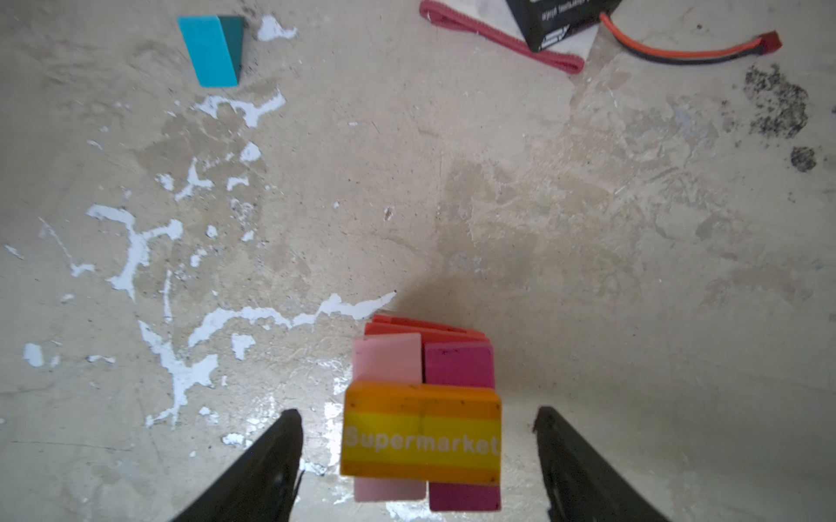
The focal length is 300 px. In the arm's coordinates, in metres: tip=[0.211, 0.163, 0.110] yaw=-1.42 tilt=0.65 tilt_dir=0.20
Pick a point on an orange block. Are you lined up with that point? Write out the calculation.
Orange block: at (422, 432)
Where the gripper would land if it went straight down: (415, 414)
Error right in the image ≈ 0.003 m
Error up in the image ≈ -0.006 m
Image right, in the arm's axes = (cos(yaw), sin(yaw)) = (cos(-1.42), sin(-1.42)) = (0.150, -0.989)
Image up, in the arm's axes = (-sin(yaw), cos(yaw)) = (0.989, 0.150)
Move = error right * image right + error up * image up = 0.003 * (0.150, -0.989) + (-0.006) * (0.989, 0.150) = (-0.005, -0.004) m
New position = tip + move = (0.211, 0.163) + (-0.005, -0.004) = (0.206, 0.159) m
Distance to move = sqrt((-0.005)^2 + (-0.004)^2) = 0.006 m
Lined up (within 0.02 m)? 0.006 < 0.02, so yes
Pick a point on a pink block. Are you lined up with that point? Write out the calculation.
Pink block: at (384, 356)
Where the gripper would land if it went straight down: (415, 414)
Error right in the image ≈ -0.013 m
Error up in the image ≈ 0.017 m
Image right, in the arm's axes = (cos(yaw), sin(yaw)) = (cos(-1.42), sin(-1.42)) = (0.150, -0.989)
Image up, in the arm's axes = (-sin(yaw), cos(yaw)) = (0.989, 0.150)
Move = error right * image right + error up * image up = -0.013 * (0.150, -0.989) + 0.017 * (0.989, 0.150) = (0.015, 0.015) m
New position = tip + move = (0.211, 0.163) + (0.015, 0.015) = (0.226, 0.178) m
Distance to move = sqrt(0.015^2 + 0.015^2) = 0.021 m
Lined up (within 0.02 m)? 0.021 >= 0.02, so no
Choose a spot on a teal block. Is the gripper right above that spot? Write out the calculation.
Teal block: at (213, 35)
Where the gripper would land if it went straight down: (415, 414)
Error right in the image ≈ -0.142 m
Error up in the image ≈ 0.216 m
Image right, in the arm's axes = (cos(yaw), sin(yaw)) = (cos(-1.42), sin(-1.42)) = (0.150, -0.989)
Image up, in the arm's axes = (-sin(yaw), cos(yaw)) = (0.989, 0.150)
Move = error right * image right + error up * image up = -0.142 * (0.150, -0.989) + 0.216 * (0.989, 0.150) = (0.192, 0.173) m
New position = tip + move = (0.211, 0.163) + (0.192, 0.173) = (0.403, 0.336) m
Distance to move = sqrt(0.192^2 + 0.173^2) = 0.258 m
Lined up (within 0.02 m)? 0.258 >= 0.02, so no
